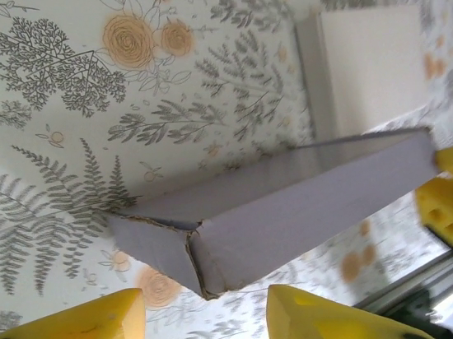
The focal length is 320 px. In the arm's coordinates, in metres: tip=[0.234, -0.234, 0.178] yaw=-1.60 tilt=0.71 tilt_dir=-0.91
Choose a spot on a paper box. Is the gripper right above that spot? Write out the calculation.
Paper box: pixel (220, 233)
Where the gripper would land: (81, 229)
Gap right in the picture: about 0.026 m
Gap up in the picture: about 0.014 m
Picture right, in the arm's axes = (cos(yaw), sin(yaw)) = (cos(-1.60), sin(-1.60)) = (-0.029, -1.000)
Picture up, in the arm's axes = (-sin(yaw), cos(yaw)) = (1.000, -0.029)
Move = gap right * picture right + gap up * picture up = 0.026 * (-0.029, -1.000) + 0.014 * (1.000, -0.029) = (0.013, -0.026) m
New position = tip + move = (0.234, -0.234) + (0.013, -0.026) = (0.247, -0.260) m
Length of the move = sqrt(0.013^2 + (-0.026)^2) = 0.029 m
Lined up (within 0.02 m)? 0.029 >= 0.02, so no
